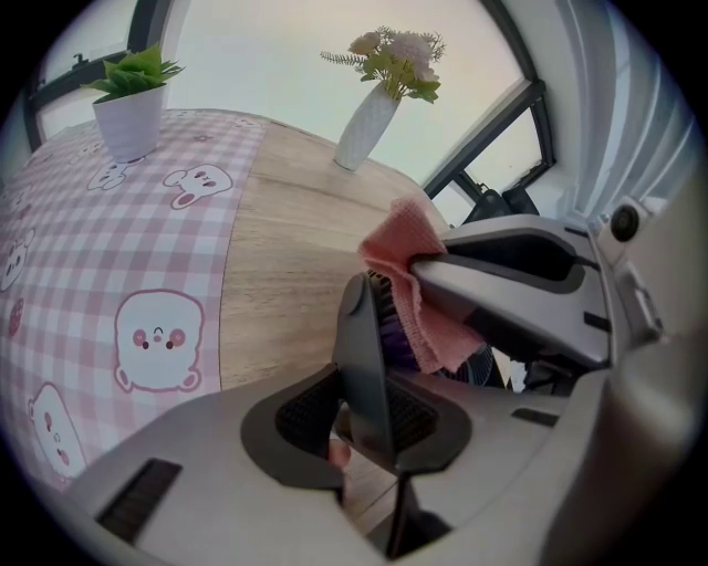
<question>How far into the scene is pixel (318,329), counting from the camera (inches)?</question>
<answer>5.7 inches.</answer>
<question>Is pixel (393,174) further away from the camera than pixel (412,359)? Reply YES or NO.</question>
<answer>YES.</answer>
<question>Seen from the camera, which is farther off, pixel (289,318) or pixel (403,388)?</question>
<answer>Pixel (289,318).</answer>
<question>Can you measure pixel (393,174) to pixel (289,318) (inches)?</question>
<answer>22.5 inches.</answer>
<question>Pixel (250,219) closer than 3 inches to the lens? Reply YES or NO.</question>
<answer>NO.</answer>
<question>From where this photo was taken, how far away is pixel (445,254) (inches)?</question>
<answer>3.2 inches.</answer>
